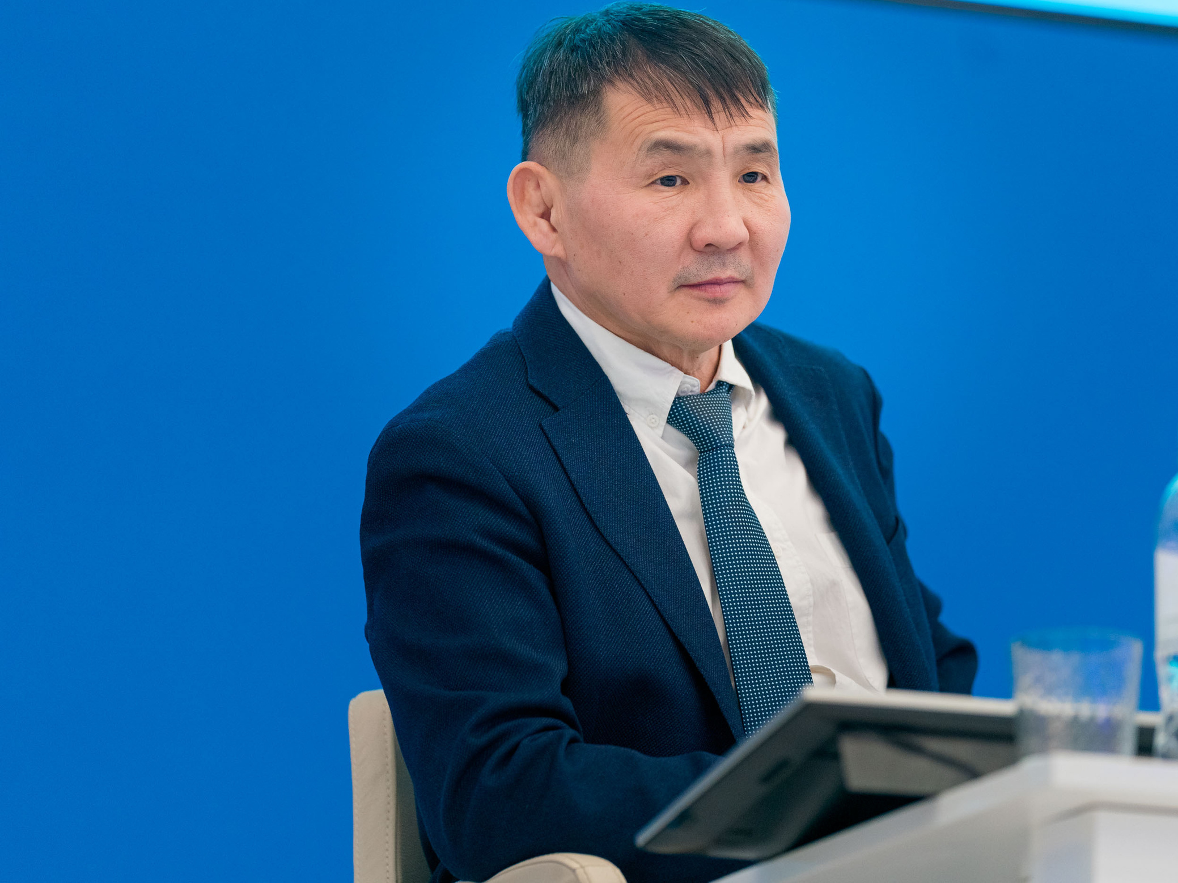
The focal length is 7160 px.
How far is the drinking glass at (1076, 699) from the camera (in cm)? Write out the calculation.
Opposite edges: (1014, 689), (1139, 689)
True size ≈ 7.2 cm
Size in pixels = 1139 − 1014 = 125 px
Distance = focal length × true size ÷ size in pixels = 7160 × 7.2 ÷ 125 = 412.4 cm
